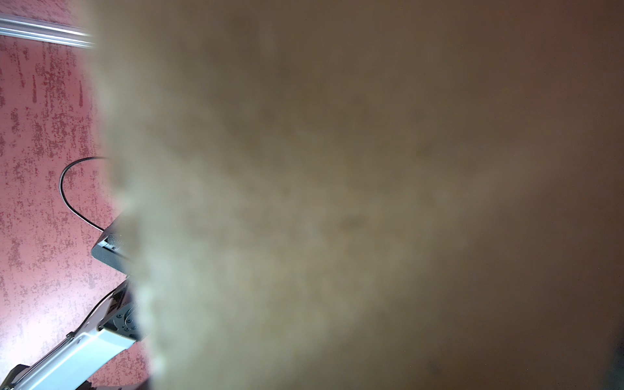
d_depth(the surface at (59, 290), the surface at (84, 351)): 293 mm
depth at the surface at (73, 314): 600 mm
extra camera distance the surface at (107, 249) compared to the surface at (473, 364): 210 mm
